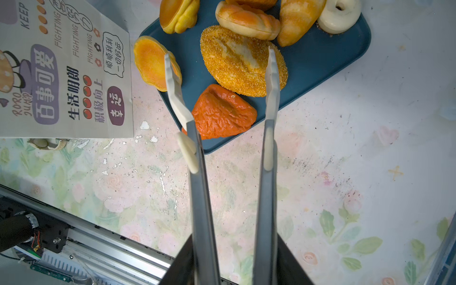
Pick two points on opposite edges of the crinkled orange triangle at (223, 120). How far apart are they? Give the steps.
Real span ≈ 9.6 cm
Edge pixels: (197, 100), (240, 133)
Span in the image = sqrt((240 - 197)^2 + (133 - 100)^2) = 54 px
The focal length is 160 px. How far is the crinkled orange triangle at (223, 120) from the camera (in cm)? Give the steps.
Depth = focal length * real span / span in the image = 160 * 9.6 / 54 = 28.4 cm
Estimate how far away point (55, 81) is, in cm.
21.9
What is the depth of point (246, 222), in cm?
33.8
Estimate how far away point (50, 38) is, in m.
0.22
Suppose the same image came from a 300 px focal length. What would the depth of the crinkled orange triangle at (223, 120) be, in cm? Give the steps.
Depth = focal length * real span / span in the image = 300 * 9.6 / 54 = 53.3 cm
